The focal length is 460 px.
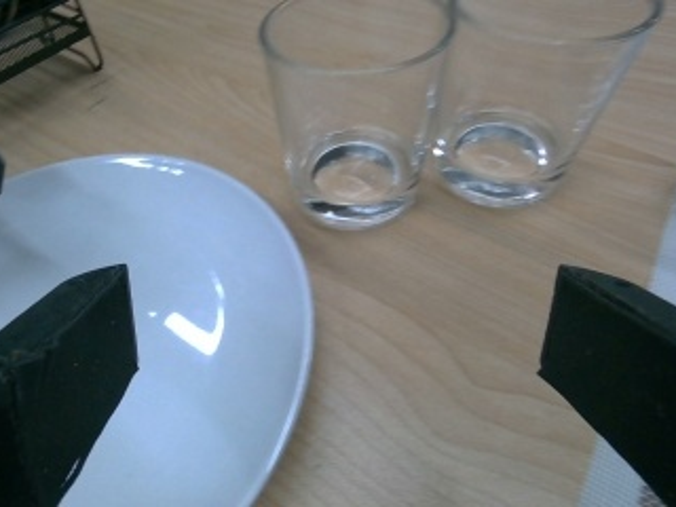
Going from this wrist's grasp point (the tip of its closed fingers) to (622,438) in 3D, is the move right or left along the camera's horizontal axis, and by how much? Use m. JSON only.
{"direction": "right", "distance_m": 0.048}

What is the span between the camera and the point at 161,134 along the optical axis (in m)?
0.274

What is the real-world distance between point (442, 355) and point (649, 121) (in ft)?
0.626

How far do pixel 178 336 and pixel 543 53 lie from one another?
169 mm

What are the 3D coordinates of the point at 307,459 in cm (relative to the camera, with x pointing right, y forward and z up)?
(-1.1, 15.6, -7.1)

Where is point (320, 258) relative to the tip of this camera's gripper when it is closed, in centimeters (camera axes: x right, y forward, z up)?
(-0.8, 9.8, 0.4)

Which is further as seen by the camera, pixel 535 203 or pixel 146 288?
pixel 535 203

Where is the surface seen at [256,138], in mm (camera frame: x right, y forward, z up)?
(-48, 267, 68)

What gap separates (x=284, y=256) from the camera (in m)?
0.181

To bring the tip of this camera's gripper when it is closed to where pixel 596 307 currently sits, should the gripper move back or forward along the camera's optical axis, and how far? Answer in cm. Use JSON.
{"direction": "back", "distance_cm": 3.1}

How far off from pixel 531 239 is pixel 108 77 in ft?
0.976

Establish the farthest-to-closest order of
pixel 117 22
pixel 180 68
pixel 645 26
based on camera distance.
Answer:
pixel 117 22
pixel 180 68
pixel 645 26

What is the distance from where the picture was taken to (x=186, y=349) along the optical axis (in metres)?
0.176

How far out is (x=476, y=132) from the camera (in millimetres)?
197

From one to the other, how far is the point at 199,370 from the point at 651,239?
20.1 cm

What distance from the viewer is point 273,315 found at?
0.563ft

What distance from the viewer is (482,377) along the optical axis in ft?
0.572

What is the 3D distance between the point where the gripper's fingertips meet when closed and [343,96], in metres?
0.076

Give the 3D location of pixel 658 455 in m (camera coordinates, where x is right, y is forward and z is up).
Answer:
(0.048, 0.073, -0.030)

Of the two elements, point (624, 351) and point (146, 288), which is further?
point (146, 288)

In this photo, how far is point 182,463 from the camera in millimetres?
148

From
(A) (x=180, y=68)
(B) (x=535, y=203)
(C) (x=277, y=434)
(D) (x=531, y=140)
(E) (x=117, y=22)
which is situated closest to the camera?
(C) (x=277, y=434)

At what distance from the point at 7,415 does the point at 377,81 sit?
137mm

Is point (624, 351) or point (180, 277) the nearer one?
point (624, 351)

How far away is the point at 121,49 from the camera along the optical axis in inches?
13.46

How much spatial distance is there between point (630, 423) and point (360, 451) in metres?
0.099

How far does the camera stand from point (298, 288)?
0.170 metres
